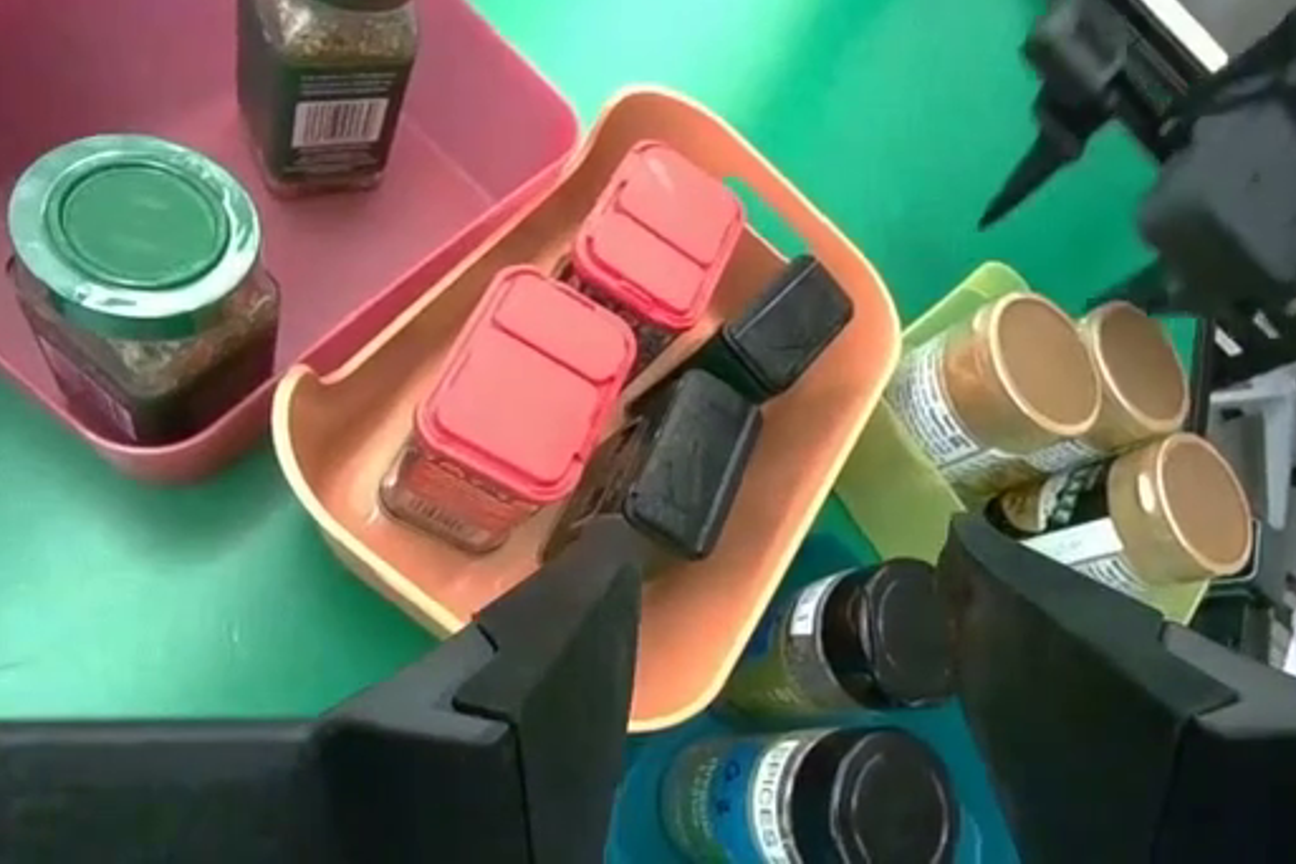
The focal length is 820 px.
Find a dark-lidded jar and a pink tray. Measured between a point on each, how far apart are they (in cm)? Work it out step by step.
Dark-lidded jar: at (150, 296), depth ≈ 17.1 cm
Pink tray: at (82, 51), depth ≈ 24.8 cm
Difference in the image plane ≈ 11.5 cm
Depth difference = 24.8 − 17.1 = 7.7 cm
Distance = √(difference in the image plane² + depth difference²) = √(11.5² + 7.7²) = 13.8 cm
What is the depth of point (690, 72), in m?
0.430
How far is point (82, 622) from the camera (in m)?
0.235
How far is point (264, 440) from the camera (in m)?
0.273
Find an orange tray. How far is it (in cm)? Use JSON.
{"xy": [344, 408], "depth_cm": 25.6}
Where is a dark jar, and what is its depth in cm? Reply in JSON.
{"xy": [799, 797], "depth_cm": 21.5}
